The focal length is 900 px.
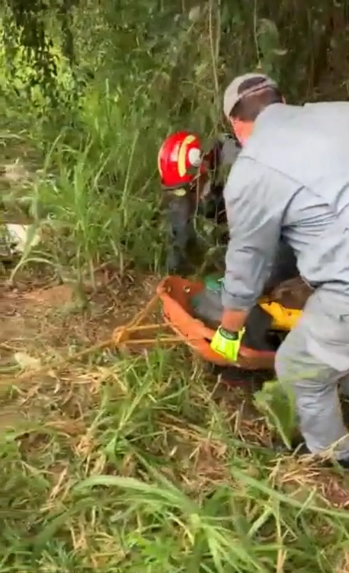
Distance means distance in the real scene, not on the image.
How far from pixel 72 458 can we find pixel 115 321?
32.0 inches

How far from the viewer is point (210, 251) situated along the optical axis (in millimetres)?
3512

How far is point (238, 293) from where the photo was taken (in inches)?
105

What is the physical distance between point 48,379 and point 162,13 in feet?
4.82

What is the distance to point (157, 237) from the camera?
3.64 m

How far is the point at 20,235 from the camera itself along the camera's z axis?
379 cm

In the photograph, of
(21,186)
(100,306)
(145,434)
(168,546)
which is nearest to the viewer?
(168,546)

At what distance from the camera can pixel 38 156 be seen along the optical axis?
4.41 m

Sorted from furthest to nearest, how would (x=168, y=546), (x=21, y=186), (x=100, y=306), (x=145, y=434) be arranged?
(x=21, y=186), (x=100, y=306), (x=145, y=434), (x=168, y=546)

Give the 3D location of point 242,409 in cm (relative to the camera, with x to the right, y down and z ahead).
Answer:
(23, 41, 298)

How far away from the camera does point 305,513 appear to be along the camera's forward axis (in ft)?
8.33

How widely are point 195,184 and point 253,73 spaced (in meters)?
0.50

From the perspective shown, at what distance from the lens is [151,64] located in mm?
3654

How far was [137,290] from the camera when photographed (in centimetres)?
361

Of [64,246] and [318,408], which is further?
[64,246]

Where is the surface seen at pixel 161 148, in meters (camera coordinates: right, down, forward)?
(-0.05, -0.54, 3.49)

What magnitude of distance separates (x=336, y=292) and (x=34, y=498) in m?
1.04

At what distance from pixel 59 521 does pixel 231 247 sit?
915 mm

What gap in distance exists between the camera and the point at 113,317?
344cm

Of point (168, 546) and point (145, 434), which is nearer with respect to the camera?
point (168, 546)

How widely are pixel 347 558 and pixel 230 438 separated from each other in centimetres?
56

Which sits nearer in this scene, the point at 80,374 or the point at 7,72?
the point at 80,374

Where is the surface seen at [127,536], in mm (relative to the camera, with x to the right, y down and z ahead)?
(-126, 673, 2412)
